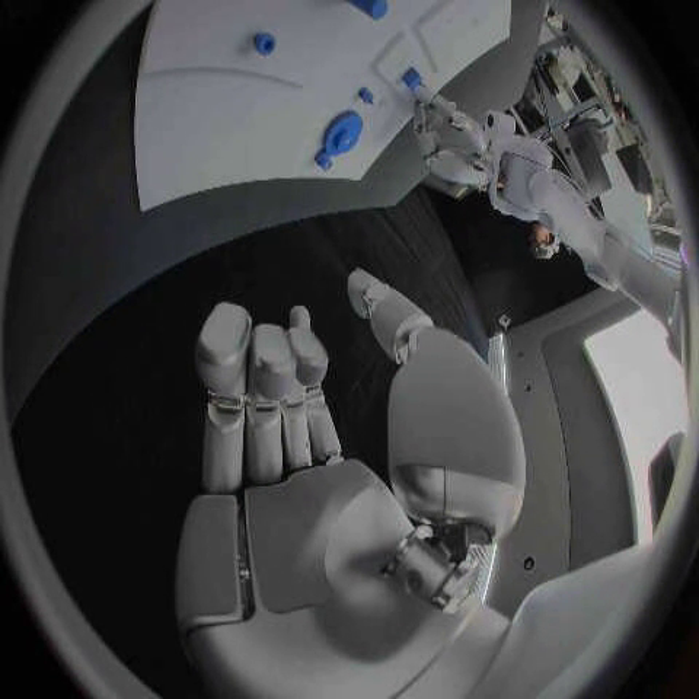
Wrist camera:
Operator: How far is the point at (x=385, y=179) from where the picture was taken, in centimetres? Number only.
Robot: 46.3
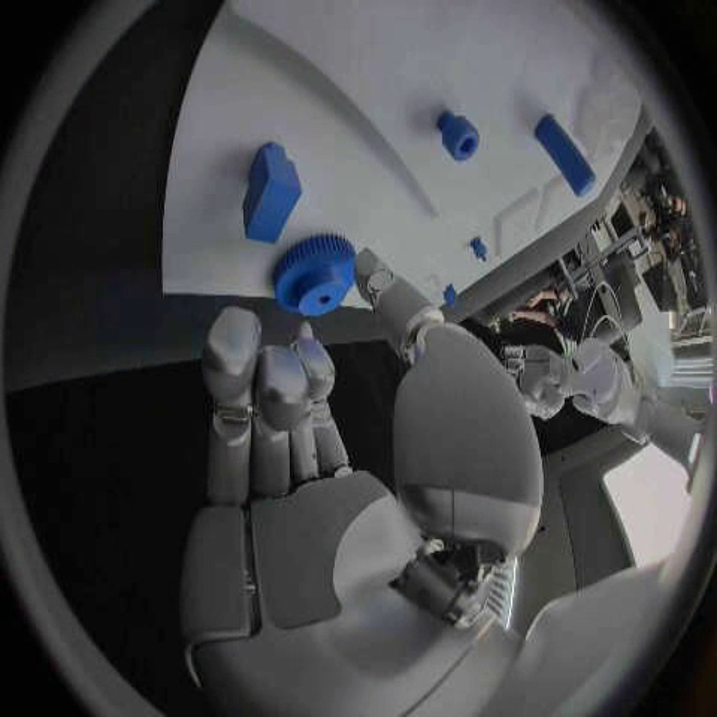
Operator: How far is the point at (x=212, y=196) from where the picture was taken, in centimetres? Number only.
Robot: 6.4
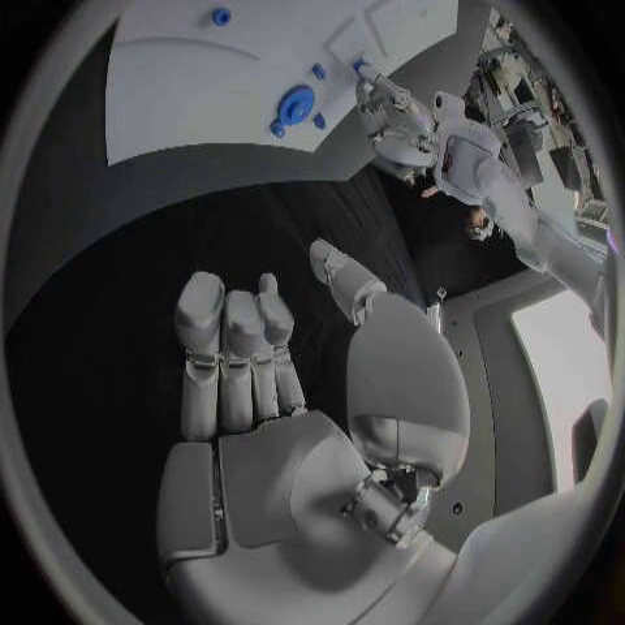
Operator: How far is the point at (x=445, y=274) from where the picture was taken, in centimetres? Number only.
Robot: 260.2
